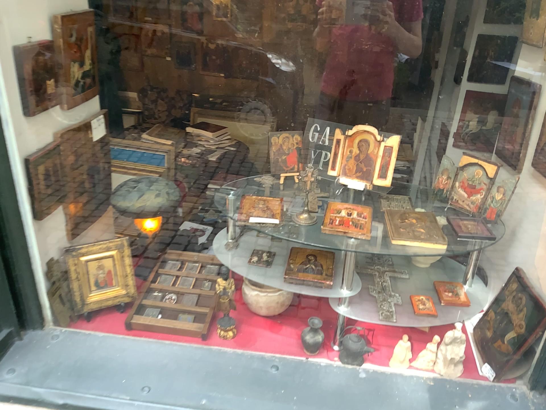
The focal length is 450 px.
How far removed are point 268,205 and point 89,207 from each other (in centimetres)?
65

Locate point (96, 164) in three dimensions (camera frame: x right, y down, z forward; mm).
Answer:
(-598, -141, 1573)

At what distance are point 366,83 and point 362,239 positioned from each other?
1.41ft

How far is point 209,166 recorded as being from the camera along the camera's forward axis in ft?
3.66

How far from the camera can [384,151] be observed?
3.56 feet

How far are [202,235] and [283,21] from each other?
3.91ft

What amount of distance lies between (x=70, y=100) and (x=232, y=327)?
85 cm

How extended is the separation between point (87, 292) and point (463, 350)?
1.18 m

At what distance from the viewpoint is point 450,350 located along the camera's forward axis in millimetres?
1350

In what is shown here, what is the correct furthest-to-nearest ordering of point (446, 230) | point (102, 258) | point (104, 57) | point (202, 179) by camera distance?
point (102, 258) > point (446, 230) > point (202, 179) > point (104, 57)

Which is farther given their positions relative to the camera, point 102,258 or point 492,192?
point 102,258

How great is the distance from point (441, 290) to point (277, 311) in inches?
20.8

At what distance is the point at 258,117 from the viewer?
3.43 ft

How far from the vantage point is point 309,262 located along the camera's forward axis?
144cm

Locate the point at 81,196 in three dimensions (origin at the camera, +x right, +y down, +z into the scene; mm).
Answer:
(-623, -29, 1510)

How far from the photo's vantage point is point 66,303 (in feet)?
4.74

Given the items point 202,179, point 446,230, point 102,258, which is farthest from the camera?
point 102,258

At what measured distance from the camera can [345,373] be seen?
1301mm

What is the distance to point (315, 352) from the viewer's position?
1378 millimetres

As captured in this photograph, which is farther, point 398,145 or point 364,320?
point 364,320

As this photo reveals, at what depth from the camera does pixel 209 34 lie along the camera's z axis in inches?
38.8

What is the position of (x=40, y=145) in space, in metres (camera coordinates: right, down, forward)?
(-0.64, -0.17, 1.28)

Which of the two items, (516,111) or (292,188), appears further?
(292,188)
